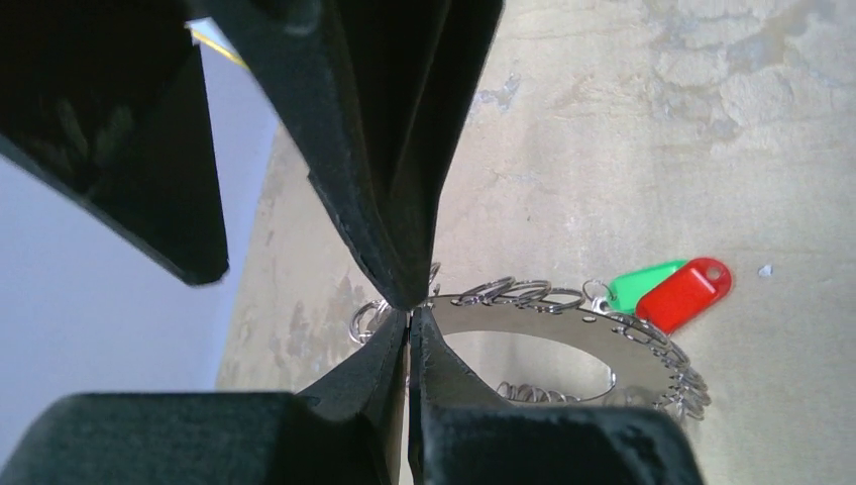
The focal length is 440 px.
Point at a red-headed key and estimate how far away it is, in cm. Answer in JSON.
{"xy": [690, 290], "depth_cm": 21.2}
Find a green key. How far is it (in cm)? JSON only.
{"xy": [634, 283], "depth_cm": 23.4}
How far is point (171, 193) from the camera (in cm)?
12.5
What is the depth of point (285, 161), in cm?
63.4
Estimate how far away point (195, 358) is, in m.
0.60
